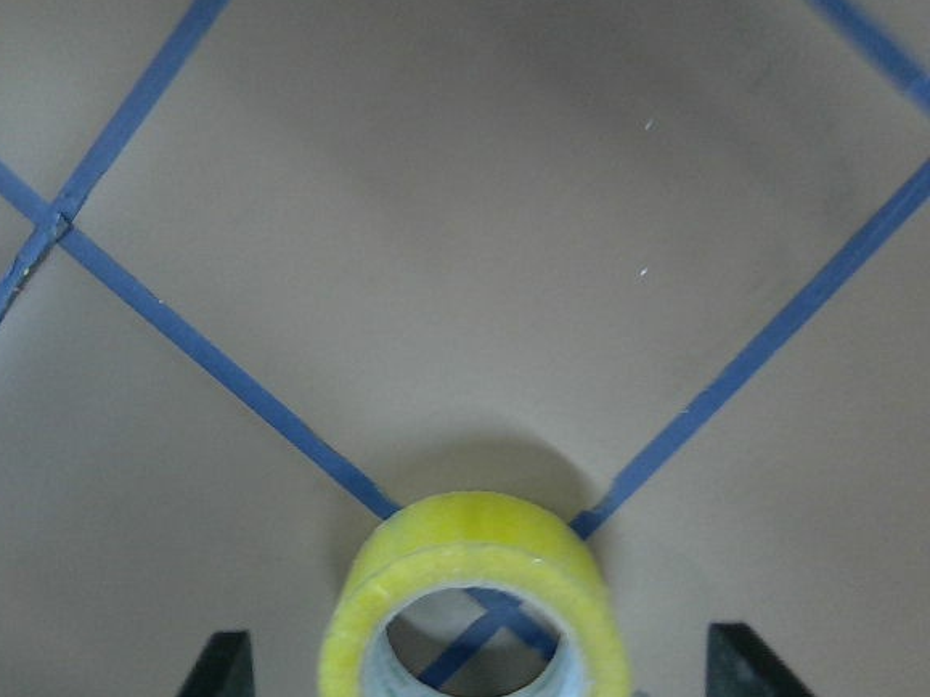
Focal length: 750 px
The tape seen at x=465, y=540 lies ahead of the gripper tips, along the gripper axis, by 10 centimeters.
